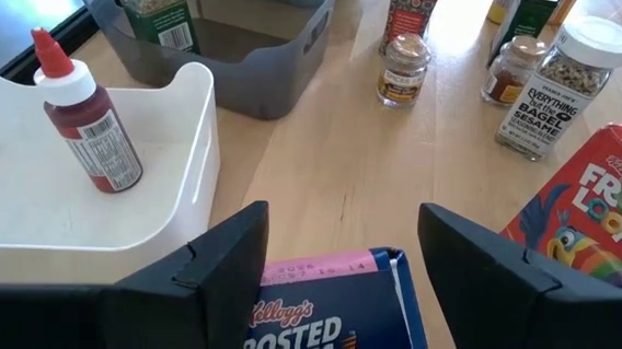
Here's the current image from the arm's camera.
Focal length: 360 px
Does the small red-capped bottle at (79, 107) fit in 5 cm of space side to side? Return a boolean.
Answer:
True
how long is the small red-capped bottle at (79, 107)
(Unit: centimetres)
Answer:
11.3 cm.
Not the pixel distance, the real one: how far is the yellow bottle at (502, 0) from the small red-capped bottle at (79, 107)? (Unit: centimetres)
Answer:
45.9 cm.
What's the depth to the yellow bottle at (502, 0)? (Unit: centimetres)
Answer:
42.7 cm.
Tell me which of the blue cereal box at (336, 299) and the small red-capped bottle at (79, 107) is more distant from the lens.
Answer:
The small red-capped bottle.
